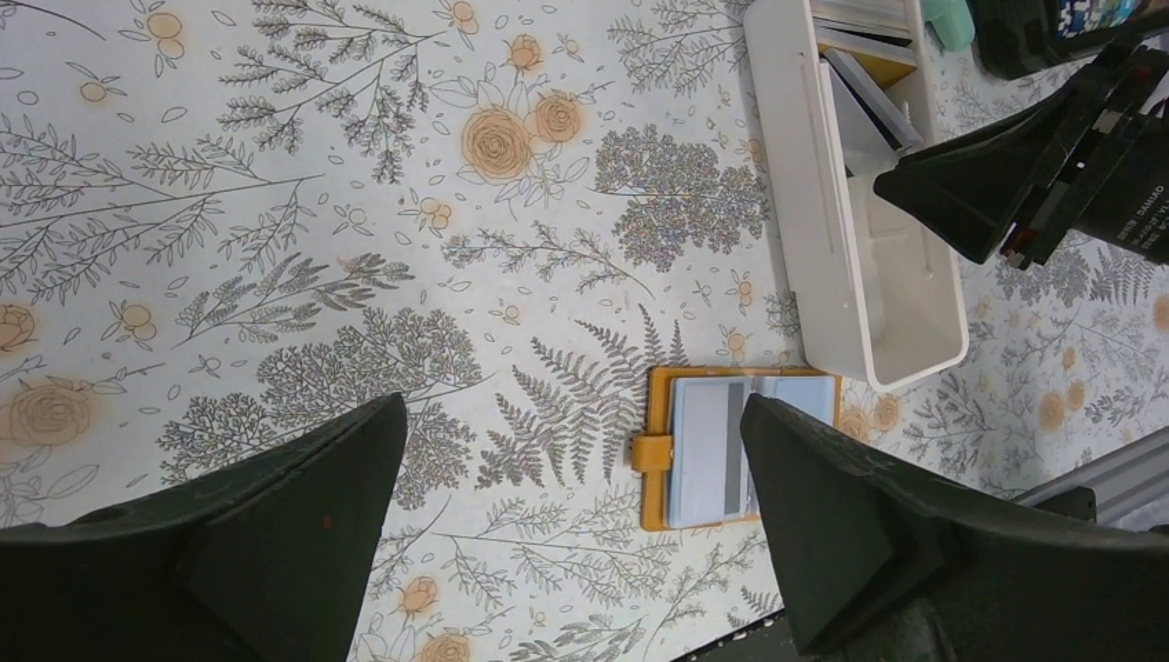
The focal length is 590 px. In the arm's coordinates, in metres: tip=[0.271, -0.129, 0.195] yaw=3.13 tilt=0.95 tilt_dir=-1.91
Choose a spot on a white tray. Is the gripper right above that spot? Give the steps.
White tray: at (911, 317)
Where the gripper would land: (440, 373)
Error right in the picture ≈ 0.322 m
Error up in the picture ≈ 0.035 m
Picture right, in the arm's axes = (cos(yaw), sin(yaw)) = (cos(3.13), sin(3.13)) = (-1.000, 0.012)
Picture up, in the arm's axes = (-sin(yaw), cos(yaw)) = (-0.012, -1.000)
Move = error right · picture right + error up · picture up = 0.322 · (-1.000, 0.012) + 0.035 · (-0.012, -1.000) = (-0.322, -0.031) m
Goal = tip + move = (0.271, -0.129) + (-0.322, -0.031) = (-0.051, -0.160) m
Length of the move = √((-0.322)² + (-0.031)²) = 0.323 m
Lined up (within 0.02 m)? 0.323 ≥ 0.02, so no
